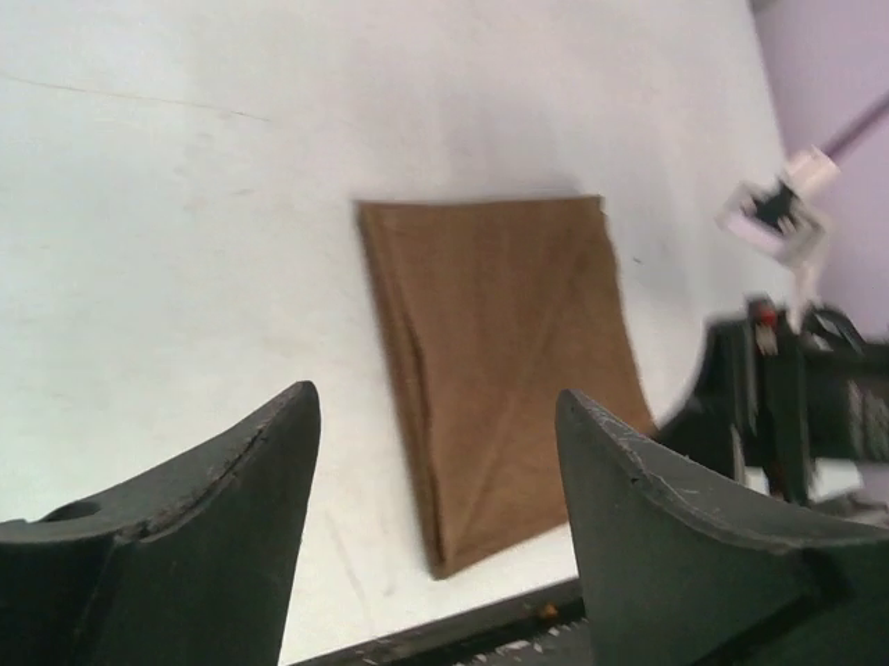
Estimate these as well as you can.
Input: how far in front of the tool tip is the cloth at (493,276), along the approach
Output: Around 22.3 cm to go.
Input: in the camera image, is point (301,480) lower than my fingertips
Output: Yes.
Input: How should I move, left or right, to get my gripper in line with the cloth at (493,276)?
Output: Confirmed: right.
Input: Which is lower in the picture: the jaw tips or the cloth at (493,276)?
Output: In the picture, the jaw tips appear lower than the cloth at (493,276).
